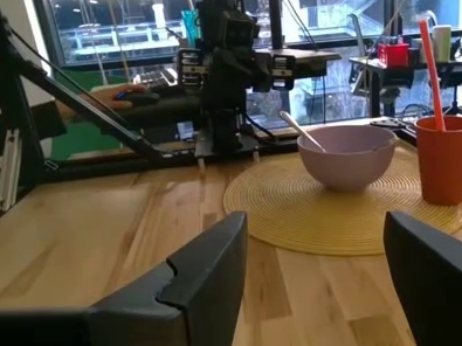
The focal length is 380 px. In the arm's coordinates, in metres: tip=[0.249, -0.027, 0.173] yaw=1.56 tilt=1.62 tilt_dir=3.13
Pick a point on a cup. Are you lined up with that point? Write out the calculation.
Cup: pixel (446, 147)
Going straight down, the gripper lands: below the picture
Offset right in the picture ~ 0.180 m
Offset up in the picture ~ 0.359 m
Picture right, in the arm's axes = (cos(yaw), sin(yaw)) = (cos(1.56), sin(1.56)) = (0.011, 1.000)
Picture up, in the arm's axes = (-sin(yaw), cos(yaw)) = (-1.000, 0.011)
Move = offset right * picture right + offset up * picture up = 0.180 * (0.011, 1.000) + 0.359 * (-1.000, 0.011) = (-0.357, 0.184) m
New position = tip + move = (0.249, -0.027) + (-0.357, 0.184) = (-0.108, 0.157) m
Distance to move = sqrt((-0.357)**2 + 0.184**2) = 0.402 m
Lined up (within 0.02 m)? 0.402 >= 0.02, so no
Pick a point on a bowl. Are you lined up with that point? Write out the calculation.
Bowl: pixel (352, 164)
Going straight down, the gripper lands: below the picture
Offset right in the picture ~ 0.068 m
Offset up in the picture ~ 0.392 m
Picture right, in the arm's axes = (cos(yaw), sin(yaw)) = (cos(1.56), sin(1.56)) = (0.011, 1.000)
Picture up, in the arm's axes = (-sin(yaw), cos(yaw)) = (-1.000, 0.011)
Move = offset right * picture right + offset up * picture up = 0.068 * (0.011, 1.000) + 0.392 * (-1.000, 0.011) = (-0.391, 0.072) m
New position = tip + move = (0.249, -0.027) + (-0.391, 0.072) = (-0.142, 0.045) m
Distance to move = sqrt((-0.391)**2 + 0.072**2) = 0.398 m
Lined up (within 0.02 m)? 0.398 >= 0.02, so no
